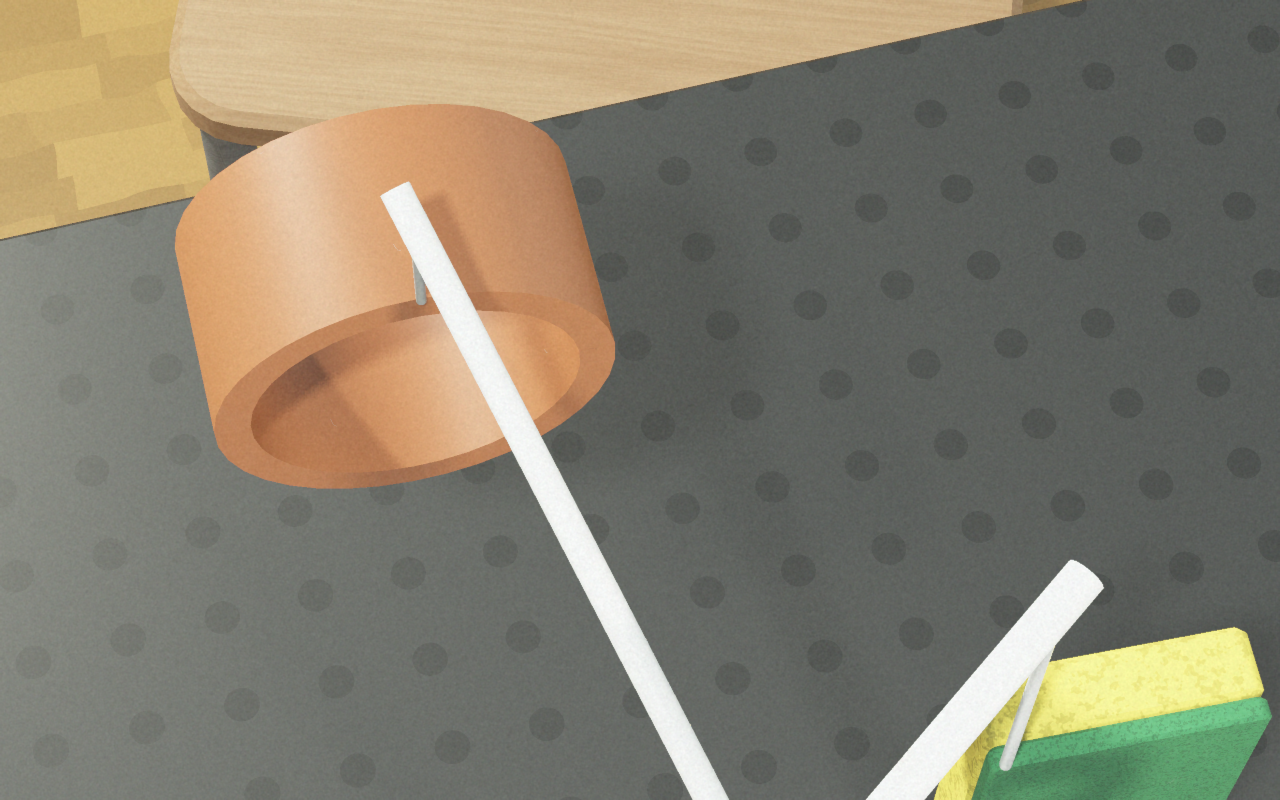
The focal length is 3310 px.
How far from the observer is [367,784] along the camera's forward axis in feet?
3.463

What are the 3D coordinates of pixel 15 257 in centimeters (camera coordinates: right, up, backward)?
(-21.4, 4.9, -113.5)

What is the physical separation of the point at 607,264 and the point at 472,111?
0.404 m

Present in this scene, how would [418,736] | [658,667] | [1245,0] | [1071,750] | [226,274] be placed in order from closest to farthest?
[658,667], [226,274], [1071,750], [418,736], [1245,0]

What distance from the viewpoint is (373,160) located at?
2.365 ft

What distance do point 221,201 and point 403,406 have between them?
3.18 inches

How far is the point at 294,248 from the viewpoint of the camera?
717 mm

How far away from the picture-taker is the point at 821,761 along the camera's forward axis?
106.2cm

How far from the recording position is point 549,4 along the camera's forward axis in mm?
1729

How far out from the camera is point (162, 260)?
1136 millimetres

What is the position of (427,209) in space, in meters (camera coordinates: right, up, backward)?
(-0.046, 0.041, -0.717)

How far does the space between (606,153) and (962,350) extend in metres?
0.143

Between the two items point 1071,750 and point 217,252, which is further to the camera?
point 1071,750

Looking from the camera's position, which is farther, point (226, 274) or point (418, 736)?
point (418, 736)

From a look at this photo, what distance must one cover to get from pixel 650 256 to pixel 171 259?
16.4 centimetres

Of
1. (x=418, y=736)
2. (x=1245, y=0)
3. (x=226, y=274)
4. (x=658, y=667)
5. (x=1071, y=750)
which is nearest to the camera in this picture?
(x=658, y=667)

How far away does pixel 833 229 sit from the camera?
3.758ft

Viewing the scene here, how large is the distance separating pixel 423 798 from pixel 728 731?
100 mm

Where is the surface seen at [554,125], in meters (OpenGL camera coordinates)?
(-0.030, 0.096, -1.161)

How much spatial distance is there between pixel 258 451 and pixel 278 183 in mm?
67

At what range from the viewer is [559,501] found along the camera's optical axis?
0.677 meters

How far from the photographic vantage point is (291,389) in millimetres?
778

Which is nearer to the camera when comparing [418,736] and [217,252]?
[217,252]
